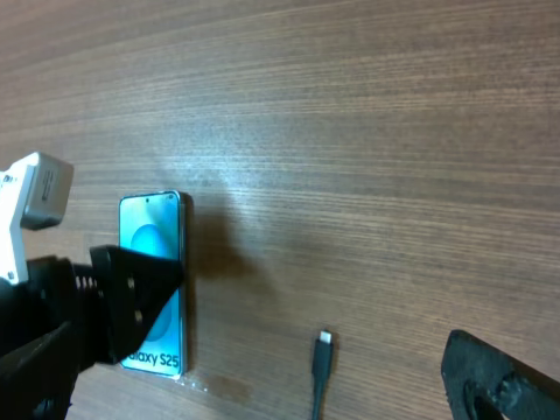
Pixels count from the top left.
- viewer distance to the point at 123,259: 21.9 cm
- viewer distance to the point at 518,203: 21.3 cm
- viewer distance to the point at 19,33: 42.2 cm
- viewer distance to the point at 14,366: 6.9 cm
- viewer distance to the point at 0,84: 43.0 cm
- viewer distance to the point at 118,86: 34.7 cm
